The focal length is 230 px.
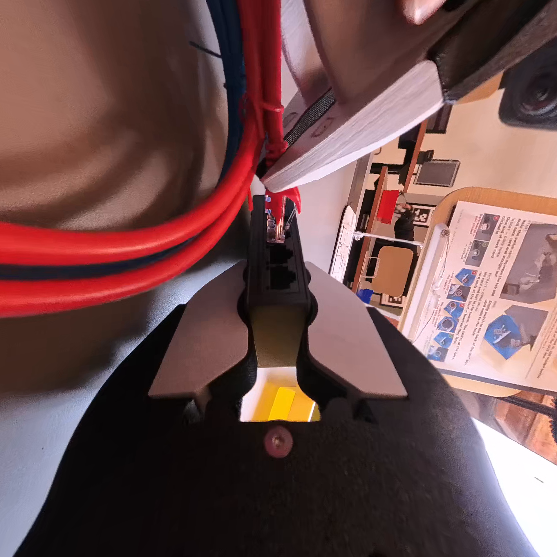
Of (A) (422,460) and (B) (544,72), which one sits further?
(B) (544,72)

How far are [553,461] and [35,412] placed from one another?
15.354ft

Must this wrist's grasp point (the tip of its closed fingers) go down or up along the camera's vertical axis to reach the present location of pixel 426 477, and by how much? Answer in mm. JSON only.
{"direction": "down", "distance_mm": 46}

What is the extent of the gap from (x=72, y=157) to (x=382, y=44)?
8.9 cm

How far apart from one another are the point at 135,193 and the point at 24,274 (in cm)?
4.2

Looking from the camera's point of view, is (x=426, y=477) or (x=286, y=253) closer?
(x=426, y=477)

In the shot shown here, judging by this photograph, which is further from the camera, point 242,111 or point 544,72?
point 544,72

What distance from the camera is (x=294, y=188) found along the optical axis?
0.10 metres

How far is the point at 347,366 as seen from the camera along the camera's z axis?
0.229 feet

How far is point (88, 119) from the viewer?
66mm

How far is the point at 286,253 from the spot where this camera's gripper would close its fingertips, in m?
0.04

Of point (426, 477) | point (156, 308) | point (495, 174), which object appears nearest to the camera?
point (426, 477)

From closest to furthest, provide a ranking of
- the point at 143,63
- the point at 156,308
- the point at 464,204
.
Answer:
the point at 143,63 < the point at 156,308 < the point at 464,204

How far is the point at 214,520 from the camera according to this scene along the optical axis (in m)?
0.04

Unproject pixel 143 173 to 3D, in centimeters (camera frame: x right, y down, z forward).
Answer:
(-4.8, -3.8, 8.4)

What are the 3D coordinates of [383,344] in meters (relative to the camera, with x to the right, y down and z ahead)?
(0.034, 0.022, 0.077)

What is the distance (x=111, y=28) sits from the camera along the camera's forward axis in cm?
6.6

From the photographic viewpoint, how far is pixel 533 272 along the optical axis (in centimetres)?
37.1

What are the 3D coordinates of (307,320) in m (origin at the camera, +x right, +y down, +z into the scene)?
(0.011, 0.016, 0.089)

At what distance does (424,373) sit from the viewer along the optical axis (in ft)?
0.22

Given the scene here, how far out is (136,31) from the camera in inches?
2.81

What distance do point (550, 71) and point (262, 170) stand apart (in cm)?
14.4

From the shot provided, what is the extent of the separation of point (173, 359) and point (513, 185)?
17.195ft

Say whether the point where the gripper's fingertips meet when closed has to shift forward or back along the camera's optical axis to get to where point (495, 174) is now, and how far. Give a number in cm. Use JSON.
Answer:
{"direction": "forward", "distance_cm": 347.9}

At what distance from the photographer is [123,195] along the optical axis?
79 mm

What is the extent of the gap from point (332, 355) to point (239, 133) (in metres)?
0.09

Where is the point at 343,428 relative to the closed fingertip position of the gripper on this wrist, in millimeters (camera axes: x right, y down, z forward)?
(15, 42, -92)
